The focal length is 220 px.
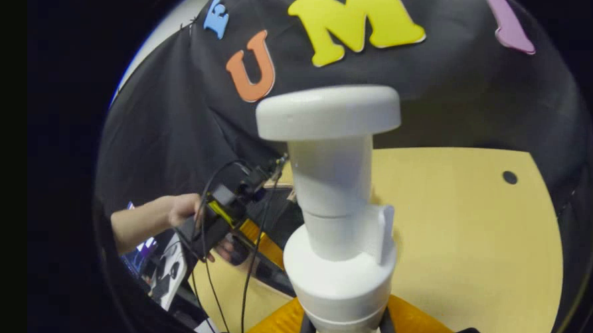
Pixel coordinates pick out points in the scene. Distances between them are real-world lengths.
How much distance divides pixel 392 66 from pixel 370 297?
68.7 centimetres

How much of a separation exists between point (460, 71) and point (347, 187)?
0.66 m

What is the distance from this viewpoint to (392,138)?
0.73 metres

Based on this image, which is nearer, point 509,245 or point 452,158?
point 509,245

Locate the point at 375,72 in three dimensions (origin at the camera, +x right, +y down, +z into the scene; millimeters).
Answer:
(221, -351, 603)

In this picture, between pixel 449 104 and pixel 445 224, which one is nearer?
pixel 445 224

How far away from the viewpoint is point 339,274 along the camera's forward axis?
0.07 metres

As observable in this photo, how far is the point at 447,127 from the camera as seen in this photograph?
581 mm

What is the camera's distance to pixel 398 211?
0.49 metres

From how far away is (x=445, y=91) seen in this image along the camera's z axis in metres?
0.51

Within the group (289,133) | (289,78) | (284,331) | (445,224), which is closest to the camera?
(289,133)

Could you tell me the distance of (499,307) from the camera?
0.546 feet

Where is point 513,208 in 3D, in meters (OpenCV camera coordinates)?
(0.486, 0.073, 0.304)

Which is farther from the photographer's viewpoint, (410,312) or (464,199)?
(464,199)

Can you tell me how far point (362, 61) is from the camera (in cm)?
59.9

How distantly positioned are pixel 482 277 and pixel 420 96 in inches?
23.15

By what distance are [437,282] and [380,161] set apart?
1.636 feet

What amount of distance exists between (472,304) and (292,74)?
3.009 ft

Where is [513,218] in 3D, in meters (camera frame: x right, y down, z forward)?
(0.467, 0.096, 0.286)

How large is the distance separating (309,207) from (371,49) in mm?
681

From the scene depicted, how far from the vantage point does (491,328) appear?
5.63 inches

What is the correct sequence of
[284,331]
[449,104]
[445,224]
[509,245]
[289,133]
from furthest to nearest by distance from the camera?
[449,104] > [445,224] > [509,245] > [284,331] > [289,133]

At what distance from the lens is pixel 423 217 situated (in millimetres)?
432
